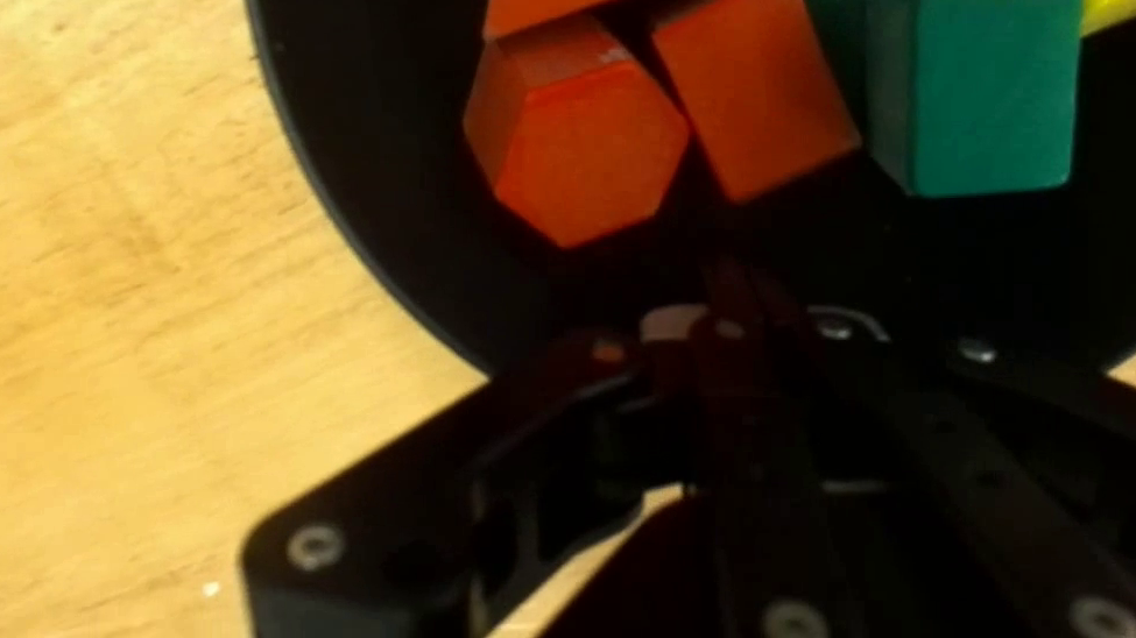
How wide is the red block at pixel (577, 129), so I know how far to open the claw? around 0.034 m
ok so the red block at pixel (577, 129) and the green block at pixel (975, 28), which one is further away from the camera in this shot the red block
